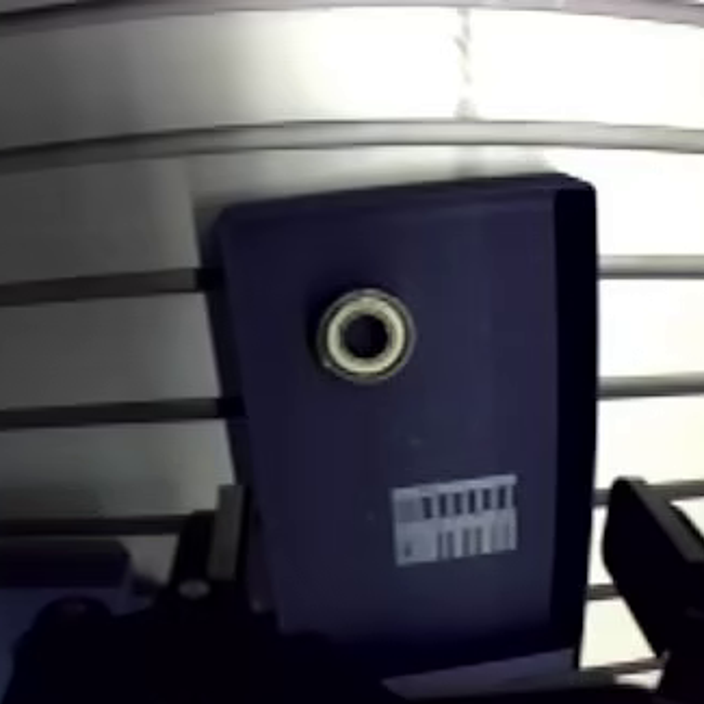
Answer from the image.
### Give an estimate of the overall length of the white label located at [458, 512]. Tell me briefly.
Looks like 0.050m.

